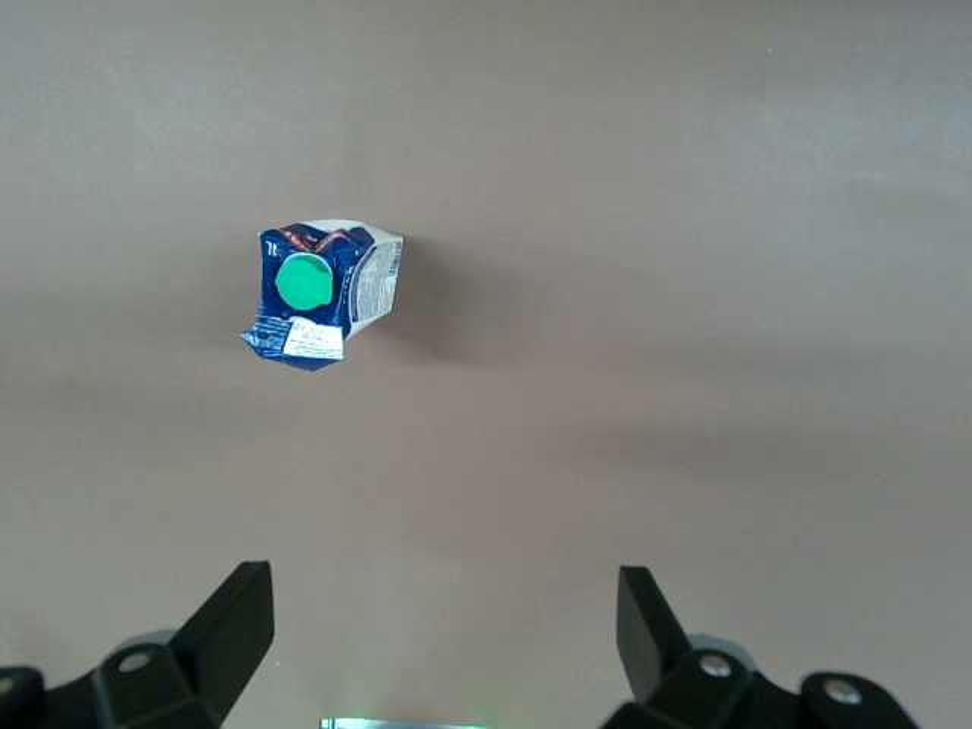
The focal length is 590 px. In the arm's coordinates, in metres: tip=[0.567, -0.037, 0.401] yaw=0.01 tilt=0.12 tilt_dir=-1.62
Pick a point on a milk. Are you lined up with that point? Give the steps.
Milk: at (322, 296)
Spot straight below the gripper: (476, 331)
Gap right in the image ≈ -0.087 m
Gap up in the image ≈ 0.057 m
Image right, in the arm's axes = (cos(yaw), sin(yaw)) = (cos(0.01), sin(0.01)) = (1.000, 0.010)
Image up, in the arm's axes = (-sin(yaw), cos(yaw)) = (-0.010, 1.000)
Move = gap right × image right + gap up × image up = -0.087 × (1.000, 0.010) + 0.057 × (-0.010, 1.000) = (-0.088, 0.056) m
Goal = tip + move = (0.567, -0.037) + (-0.088, 0.056) = (0.479, 0.019) m
Length of the move = √((-0.088)² + 0.056²) = 0.104 m
Lined up (within 0.02 m)? 0.104 ≥ 0.02, so no
